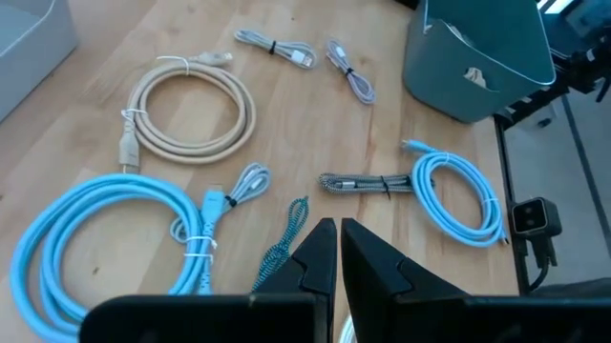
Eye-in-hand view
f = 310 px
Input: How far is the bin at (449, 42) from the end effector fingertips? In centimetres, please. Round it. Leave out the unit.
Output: 39
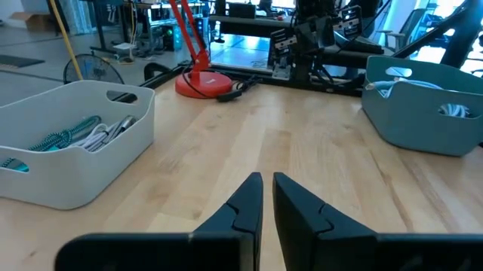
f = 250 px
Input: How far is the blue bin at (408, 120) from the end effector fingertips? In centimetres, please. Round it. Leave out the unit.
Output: 43
